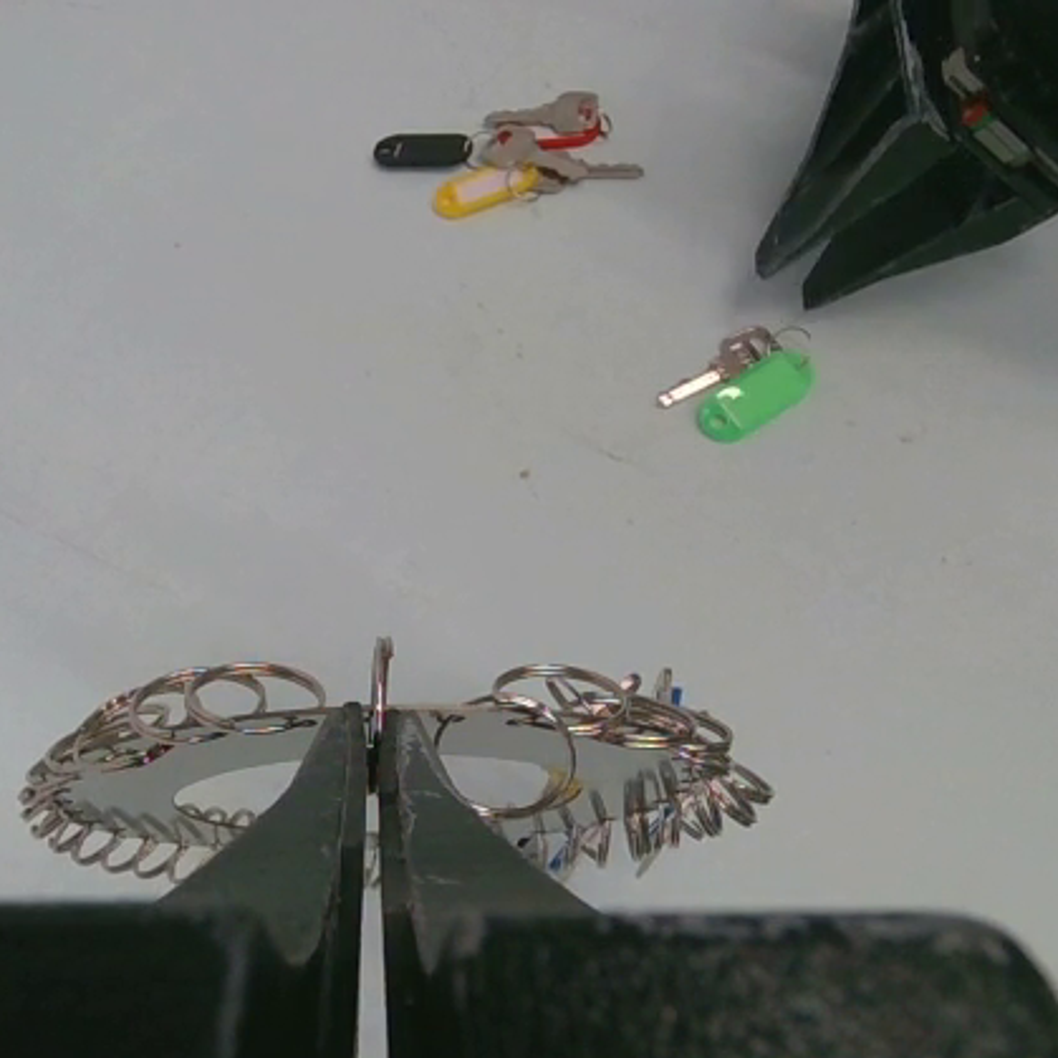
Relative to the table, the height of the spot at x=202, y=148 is 0 centimeters.
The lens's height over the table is 36 centimeters.
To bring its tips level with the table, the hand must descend 22 centimeters.
